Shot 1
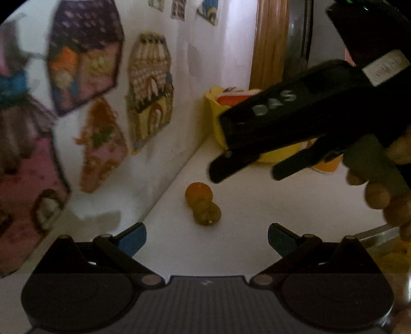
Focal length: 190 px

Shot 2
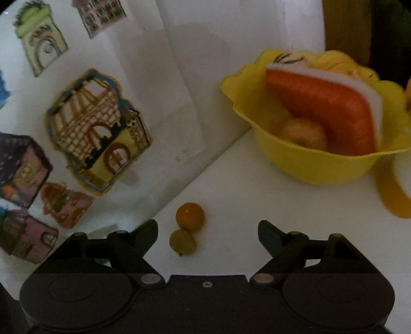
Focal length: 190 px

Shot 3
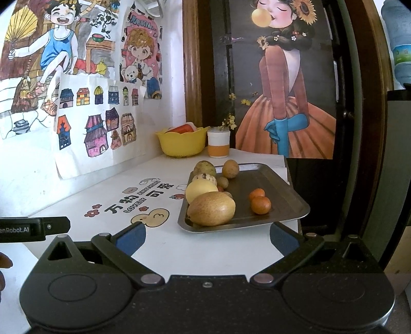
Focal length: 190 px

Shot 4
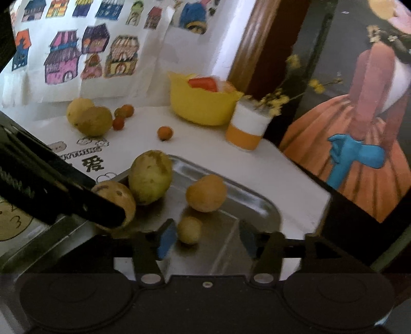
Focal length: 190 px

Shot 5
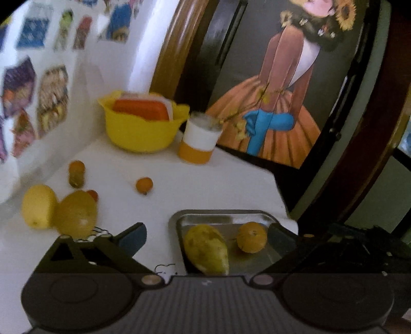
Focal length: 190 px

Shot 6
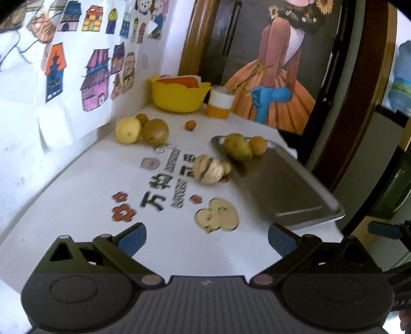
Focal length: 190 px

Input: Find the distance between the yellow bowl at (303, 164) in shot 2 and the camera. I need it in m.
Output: 0.154 m.
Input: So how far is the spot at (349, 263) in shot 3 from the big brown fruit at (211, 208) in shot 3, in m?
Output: 0.209 m.
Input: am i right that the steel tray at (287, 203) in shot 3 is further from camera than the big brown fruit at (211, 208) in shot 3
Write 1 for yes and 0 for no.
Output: 1
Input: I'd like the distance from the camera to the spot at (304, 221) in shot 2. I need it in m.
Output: 0.184 m.
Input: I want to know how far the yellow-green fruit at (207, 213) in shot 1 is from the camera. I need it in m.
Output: 0.191 m.
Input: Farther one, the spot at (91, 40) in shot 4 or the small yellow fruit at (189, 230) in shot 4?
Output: The spot at (91, 40) in shot 4.
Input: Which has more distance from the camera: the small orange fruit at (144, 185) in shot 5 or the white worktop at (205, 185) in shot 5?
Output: The white worktop.
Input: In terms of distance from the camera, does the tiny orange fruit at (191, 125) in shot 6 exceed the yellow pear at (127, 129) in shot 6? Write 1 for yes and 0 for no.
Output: 1
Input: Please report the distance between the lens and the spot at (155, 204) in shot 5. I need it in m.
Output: 0.301 m.
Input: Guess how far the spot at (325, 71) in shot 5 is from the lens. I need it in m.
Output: 0.661 m.
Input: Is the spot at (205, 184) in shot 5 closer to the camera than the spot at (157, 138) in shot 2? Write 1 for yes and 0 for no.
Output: 0
